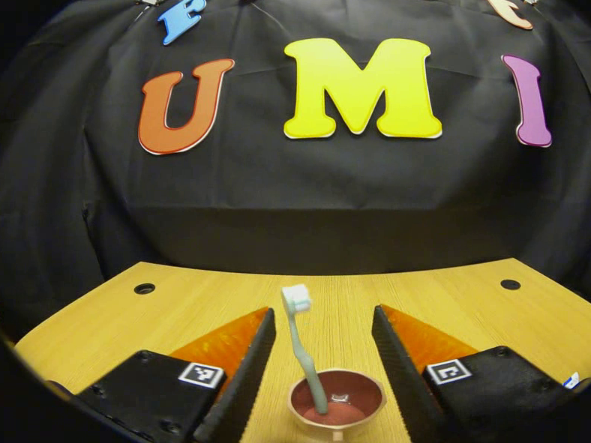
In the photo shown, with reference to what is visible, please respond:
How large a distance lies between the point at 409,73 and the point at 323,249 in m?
0.50

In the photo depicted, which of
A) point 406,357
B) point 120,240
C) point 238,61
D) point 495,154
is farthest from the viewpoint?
point 120,240

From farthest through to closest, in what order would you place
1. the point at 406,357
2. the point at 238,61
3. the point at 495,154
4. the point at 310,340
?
the point at 238,61, the point at 495,154, the point at 310,340, the point at 406,357

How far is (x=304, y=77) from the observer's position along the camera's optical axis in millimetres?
439

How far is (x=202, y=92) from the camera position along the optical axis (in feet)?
1.58

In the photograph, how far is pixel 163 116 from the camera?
19.73 inches

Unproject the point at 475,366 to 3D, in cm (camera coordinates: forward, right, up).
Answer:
(5.2, 6.2, -6.1)

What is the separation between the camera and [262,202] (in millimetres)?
491

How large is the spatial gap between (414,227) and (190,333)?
0.48 metres

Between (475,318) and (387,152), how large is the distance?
0.40 meters

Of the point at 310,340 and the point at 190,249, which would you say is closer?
the point at 310,340

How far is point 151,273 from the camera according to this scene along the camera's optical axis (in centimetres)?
51.3

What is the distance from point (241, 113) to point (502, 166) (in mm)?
619

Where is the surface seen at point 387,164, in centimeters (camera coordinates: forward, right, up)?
(44.1, 18.2, 13.0)

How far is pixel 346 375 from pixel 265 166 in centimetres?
43.6

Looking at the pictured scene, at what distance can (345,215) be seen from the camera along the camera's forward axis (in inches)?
18.58

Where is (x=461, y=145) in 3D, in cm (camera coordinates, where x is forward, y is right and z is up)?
(40.2, 35.4, 18.8)

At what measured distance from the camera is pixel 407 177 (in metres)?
0.44

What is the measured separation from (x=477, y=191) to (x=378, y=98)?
32.0 cm

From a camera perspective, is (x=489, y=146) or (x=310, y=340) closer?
(x=310, y=340)

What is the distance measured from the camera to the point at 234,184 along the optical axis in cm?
49.6

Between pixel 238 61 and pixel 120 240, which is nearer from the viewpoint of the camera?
pixel 238 61

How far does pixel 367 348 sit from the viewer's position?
0.28 m
